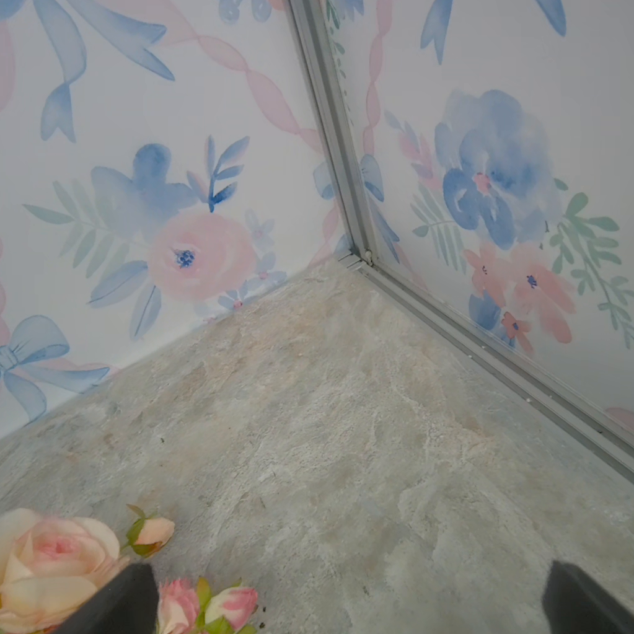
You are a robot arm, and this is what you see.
Under 100mm from my fingertips to the bouquet at (45,561)?
Answer: No
